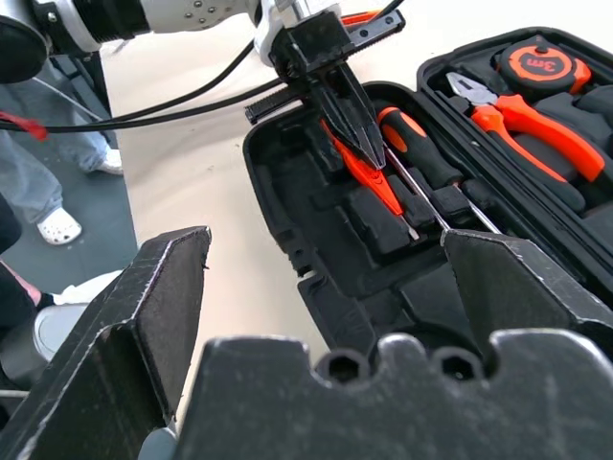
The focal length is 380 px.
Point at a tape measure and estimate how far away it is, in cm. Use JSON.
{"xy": [534, 67], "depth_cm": 28.9}
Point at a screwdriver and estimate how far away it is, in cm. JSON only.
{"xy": [400, 129], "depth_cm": 27.0}
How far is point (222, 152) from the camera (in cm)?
31.6
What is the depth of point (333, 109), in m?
0.252
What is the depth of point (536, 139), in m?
0.259
